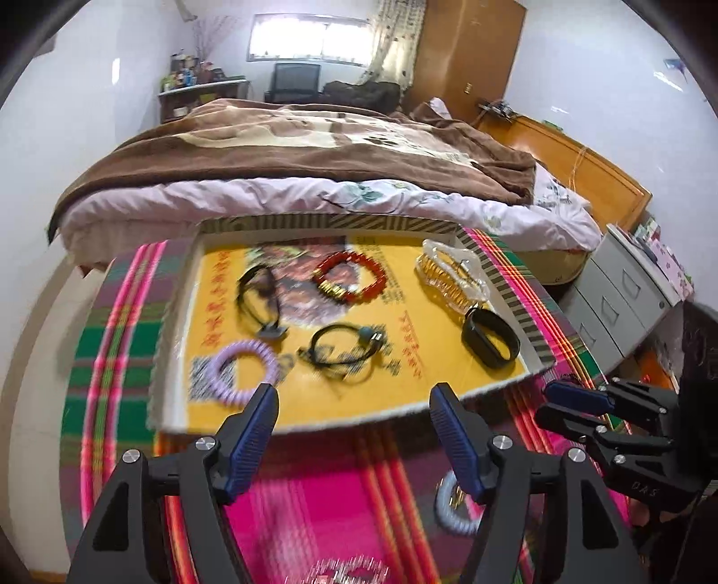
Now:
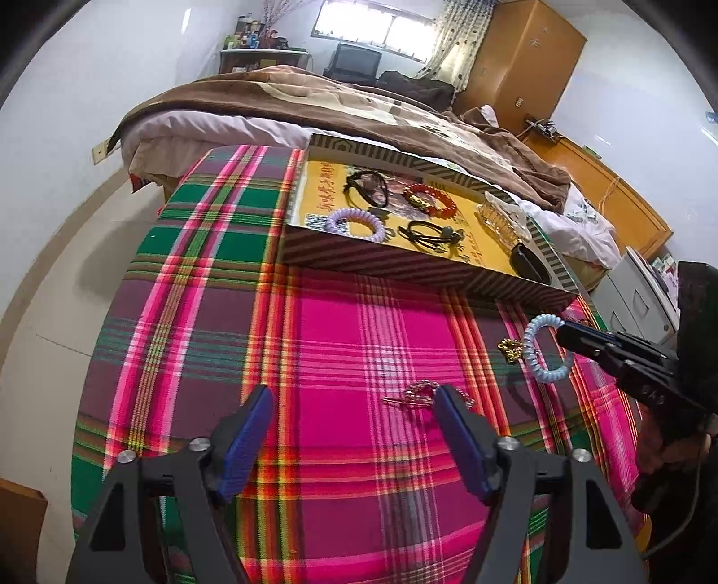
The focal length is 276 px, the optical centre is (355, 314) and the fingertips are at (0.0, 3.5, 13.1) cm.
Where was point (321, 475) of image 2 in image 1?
out of view
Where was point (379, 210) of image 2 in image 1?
[270, 334]
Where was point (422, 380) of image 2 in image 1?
[328, 559]
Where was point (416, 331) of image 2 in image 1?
[320, 505]
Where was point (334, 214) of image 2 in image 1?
[218, 357]
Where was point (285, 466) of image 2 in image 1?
out of view
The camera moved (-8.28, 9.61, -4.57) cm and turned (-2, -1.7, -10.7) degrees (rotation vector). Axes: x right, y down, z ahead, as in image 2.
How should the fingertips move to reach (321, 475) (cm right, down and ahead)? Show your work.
Match in image 1: out of view, so can't triangulate
Depth ≈ 11.9 cm
Right of the camera ≈ -1.7 cm
Down from the camera ≈ 7.9 cm
From the fingertips = (right, down, depth) − fingertips = (-1.7, 7.9, 11.9) − (0.0, 3.5, 13.1) = (-1.7, 4.4, -1.2) cm
Between the fingers? no
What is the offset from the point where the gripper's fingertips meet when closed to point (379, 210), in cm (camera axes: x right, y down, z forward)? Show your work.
Match in image 1: (270, 334)
Lens distortion: small
With the camera's turn undone = (270, 334) rotated by (2, 1.7, 10.7) degrees = (278, 309)
Disparity in x = 278 − 379 = -101 px
Pixels from centre = 278 − 355 = -77 px
Depth = (focal length × move right − pixels from centre × move ahead) ÷ disparity = (276 × (-8.28) − (-77) × (-4.57)) ÷ (-101) = (-2285.28 − 351.89) ÷ (-101) = -2637.17 ÷ (-101) = 26.1 cm
Right of the camera ≈ 2.4 cm
Down from the camera ≈ -10.3 cm
From the fingertips = (right, down, depth) − fingertips = (2.4, -10.3, 26.1) − (0.0, 3.5, 13.1) = (2.4, -13.8, 13.0) cm
Between the fingers? no
